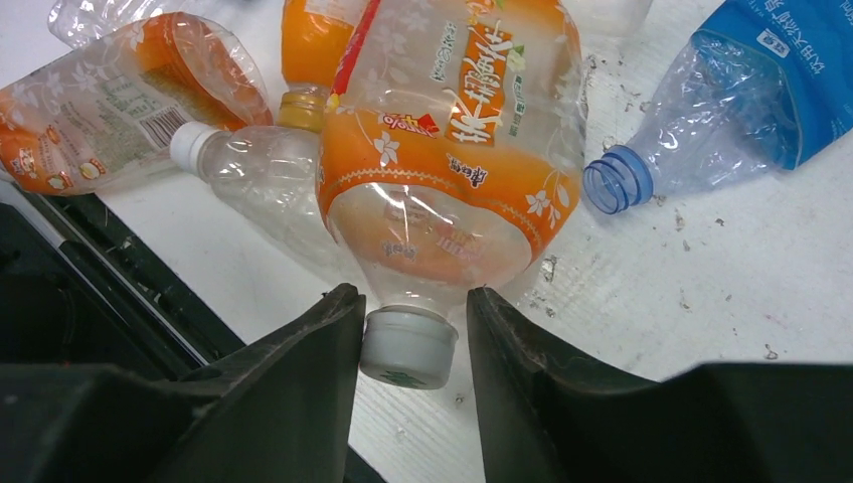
Which wording, farther from or closer to, turns 'the bottle at (750, 108) is ___ the lens than the white cap at (409, 336)' into an incorrect statement?
Answer: closer to
As a diptych made by cutting this image in two, which panel shows the bottle at (750, 108), left or right?
Answer: right
If the robot kept only the right half of the image, would the bottle at (750, 108) still be visible?
Answer: yes
If the two objects were actually the same size, which would look smaller in the image, the white cap at (409, 336) or the bottle at (750, 108)?
Answer: the bottle
